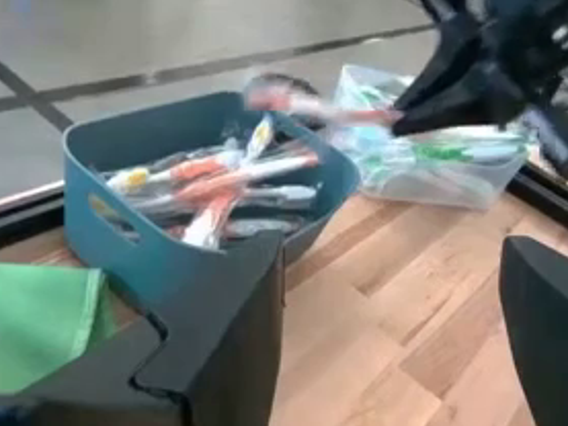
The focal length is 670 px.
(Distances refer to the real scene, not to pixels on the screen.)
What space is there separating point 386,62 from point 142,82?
1599 millimetres

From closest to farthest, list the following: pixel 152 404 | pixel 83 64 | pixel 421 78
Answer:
pixel 152 404 → pixel 421 78 → pixel 83 64

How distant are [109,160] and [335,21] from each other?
148.36 inches

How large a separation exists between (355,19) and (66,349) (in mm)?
4111

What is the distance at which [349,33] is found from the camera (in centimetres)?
393.0

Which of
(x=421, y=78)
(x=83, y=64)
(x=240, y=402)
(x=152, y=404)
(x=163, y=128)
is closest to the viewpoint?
(x=152, y=404)

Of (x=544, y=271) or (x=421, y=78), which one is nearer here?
(x=544, y=271)

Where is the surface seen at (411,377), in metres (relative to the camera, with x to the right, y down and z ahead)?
(0.091, 0.116, 0.476)

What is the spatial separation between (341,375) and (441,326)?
4.57 inches

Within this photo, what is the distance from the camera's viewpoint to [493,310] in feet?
1.877

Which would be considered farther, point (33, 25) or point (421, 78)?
point (33, 25)

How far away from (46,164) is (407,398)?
67.35 inches

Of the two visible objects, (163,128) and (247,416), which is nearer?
(247,416)

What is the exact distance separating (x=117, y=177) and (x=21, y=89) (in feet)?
6.633

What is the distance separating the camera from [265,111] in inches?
21.97

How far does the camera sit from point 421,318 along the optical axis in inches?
20.98

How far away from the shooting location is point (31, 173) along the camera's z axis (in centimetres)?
191.6

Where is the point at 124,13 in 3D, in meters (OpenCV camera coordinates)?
(-0.734, -0.924, 3.050)

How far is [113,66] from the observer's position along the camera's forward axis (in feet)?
8.557

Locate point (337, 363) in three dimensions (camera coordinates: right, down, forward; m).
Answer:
(0.037, 0.103, 0.464)

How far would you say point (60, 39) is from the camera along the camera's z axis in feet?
8.645

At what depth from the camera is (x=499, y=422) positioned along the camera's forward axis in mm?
465

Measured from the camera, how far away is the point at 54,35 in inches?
104.24
